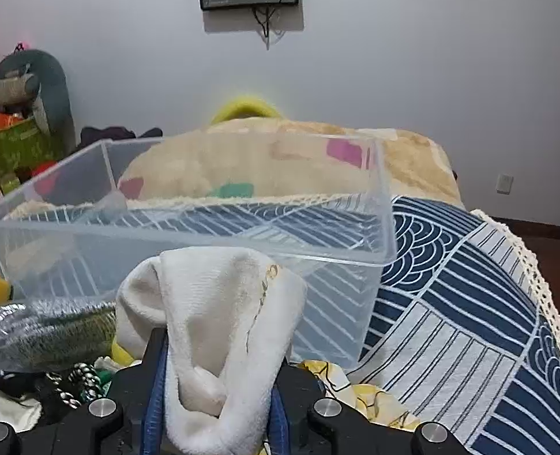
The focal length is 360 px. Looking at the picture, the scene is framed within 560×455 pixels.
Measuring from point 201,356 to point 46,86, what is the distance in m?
1.80

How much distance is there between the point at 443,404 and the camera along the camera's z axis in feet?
0.47

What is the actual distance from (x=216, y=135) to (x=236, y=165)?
0.368ft

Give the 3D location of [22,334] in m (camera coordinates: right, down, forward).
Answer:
(-0.109, 0.045, 0.118)

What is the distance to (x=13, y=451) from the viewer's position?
4.8cm

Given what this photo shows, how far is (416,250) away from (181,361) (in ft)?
0.61

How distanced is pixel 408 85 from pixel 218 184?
115.0 centimetres

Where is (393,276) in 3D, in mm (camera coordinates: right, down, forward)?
(73, 30, 219)

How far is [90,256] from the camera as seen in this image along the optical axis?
0.533 feet

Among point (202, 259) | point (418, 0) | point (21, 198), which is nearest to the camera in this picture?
point (202, 259)

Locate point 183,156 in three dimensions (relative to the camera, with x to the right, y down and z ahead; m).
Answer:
(-0.193, -0.147, 0.699)

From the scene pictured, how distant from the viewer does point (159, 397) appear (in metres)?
0.08

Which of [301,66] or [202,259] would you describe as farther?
[301,66]

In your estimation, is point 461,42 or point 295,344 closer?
point 295,344

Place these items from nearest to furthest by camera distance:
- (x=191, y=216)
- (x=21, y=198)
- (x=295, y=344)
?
(x=295, y=344) → (x=21, y=198) → (x=191, y=216)

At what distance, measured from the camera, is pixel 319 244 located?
26.8 cm

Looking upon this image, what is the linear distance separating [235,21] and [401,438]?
156.3 cm

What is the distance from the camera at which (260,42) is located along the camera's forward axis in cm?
136.6

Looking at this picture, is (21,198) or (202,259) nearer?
(202,259)

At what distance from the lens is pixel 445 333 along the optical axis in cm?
17.6

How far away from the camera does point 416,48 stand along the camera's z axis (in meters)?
1.30

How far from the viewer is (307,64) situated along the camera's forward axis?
1397mm

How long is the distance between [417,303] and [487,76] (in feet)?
5.21
